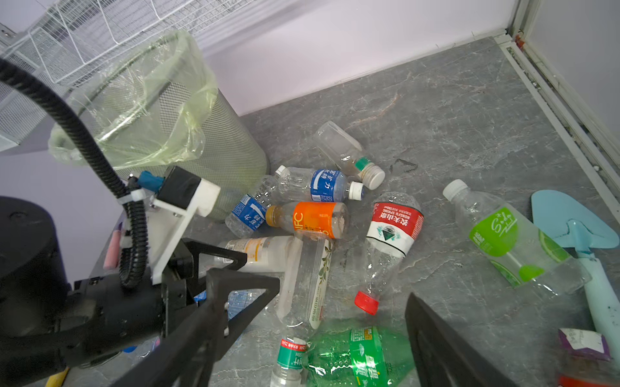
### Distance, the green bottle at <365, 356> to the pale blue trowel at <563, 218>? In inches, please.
About 11.6 in.

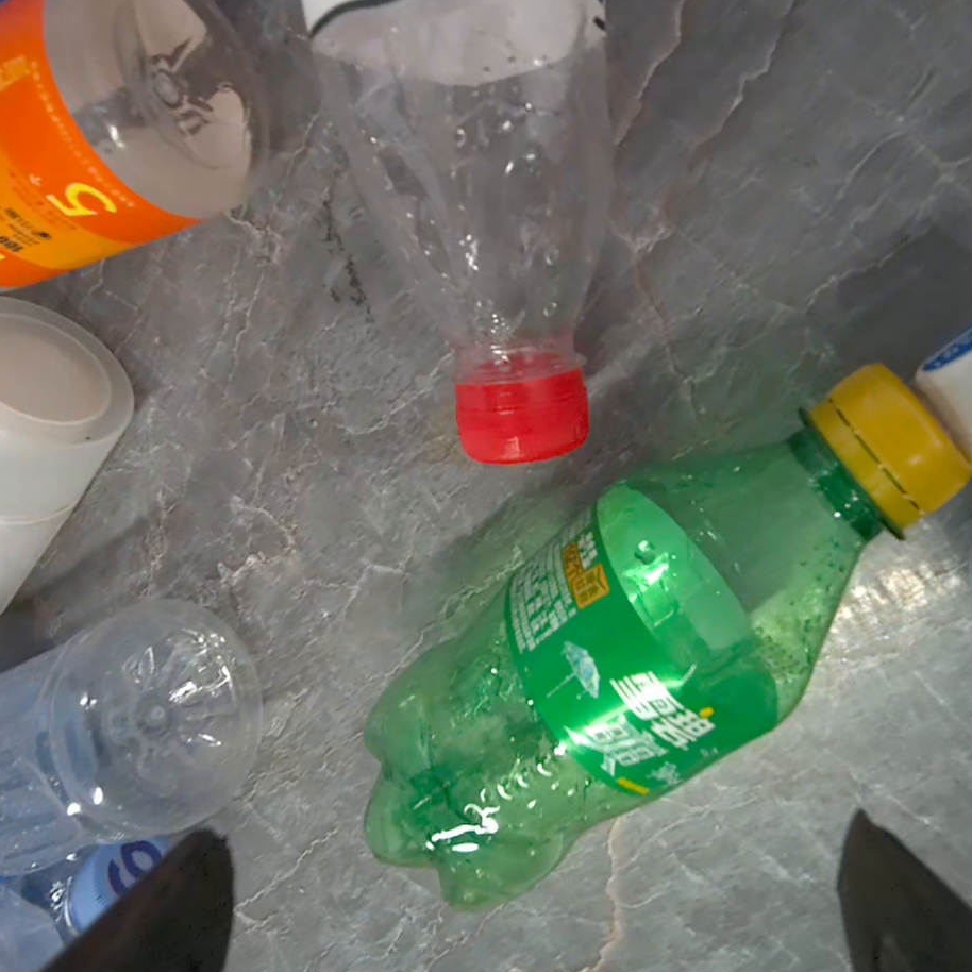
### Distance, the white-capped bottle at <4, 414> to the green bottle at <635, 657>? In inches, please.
About 7.3 in.

